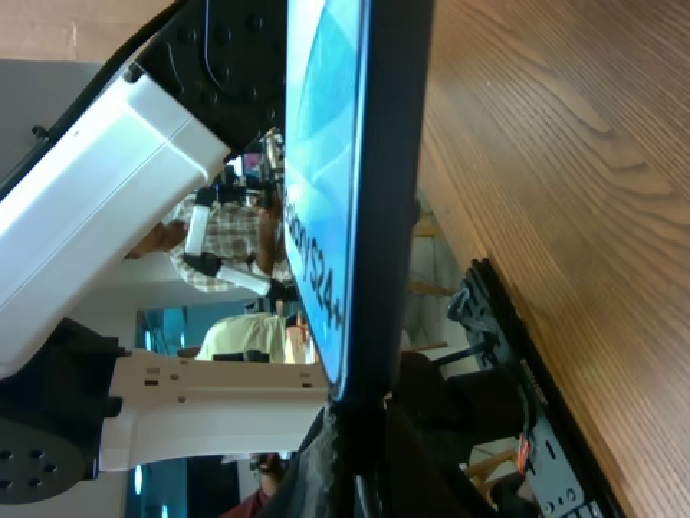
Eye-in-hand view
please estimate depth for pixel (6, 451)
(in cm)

27.2cm

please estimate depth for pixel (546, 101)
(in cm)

39.3cm

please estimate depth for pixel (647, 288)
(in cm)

30.5cm

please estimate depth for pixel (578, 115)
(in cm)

35.8cm

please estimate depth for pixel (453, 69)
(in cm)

55.4cm

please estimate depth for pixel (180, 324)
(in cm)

428.6cm

